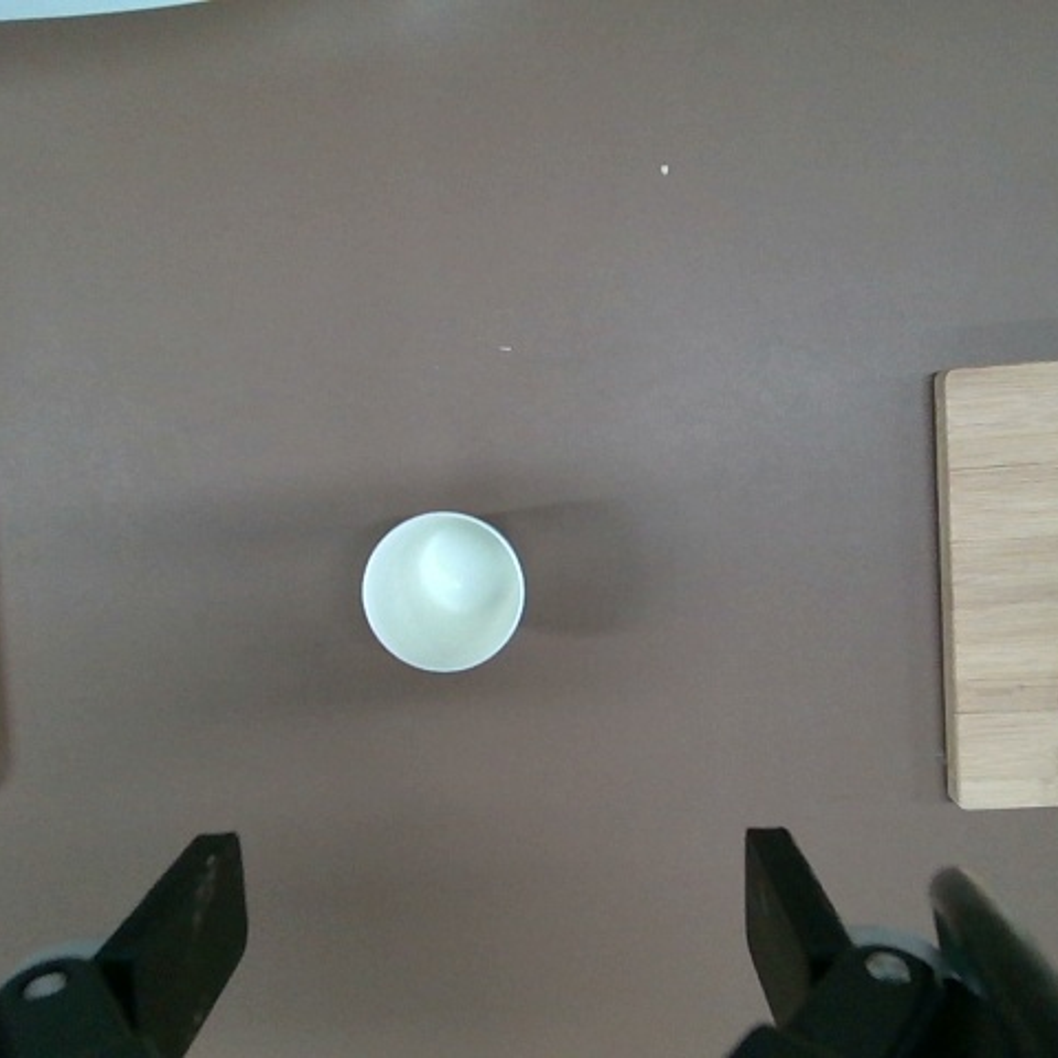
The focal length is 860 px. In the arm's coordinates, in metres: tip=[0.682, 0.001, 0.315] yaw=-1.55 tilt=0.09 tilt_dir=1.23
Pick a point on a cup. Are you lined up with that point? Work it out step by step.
Cup: at (444, 578)
Spot straight below the gripper: (574, 592)
Offset right in the picture ≈ -0.074 m
Offset up in the picture ≈ 0.008 m
Picture right, in the arm's axes = (cos(yaw), sin(yaw)) = (cos(-1.55), sin(-1.55)) = (0.021, -1.000)
Picture up, in the arm's axes = (-sin(yaw), cos(yaw)) = (1.000, 0.021)
Move = offset right × picture right + offset up × picture up = -0.074 × (0.021, -1.000) + 0.008 × (1.000, 0.021) = (0.006, 0.074) m
New position = tip + move = (0.682, 0.001) + (0.006, 0.074) = (0.688, 0.075) m
Length of the move = √(0.006² + 0.074²) = 0.074 m
Lined up (within 0.02 m)? 0.074 ≥ 0.02, so no
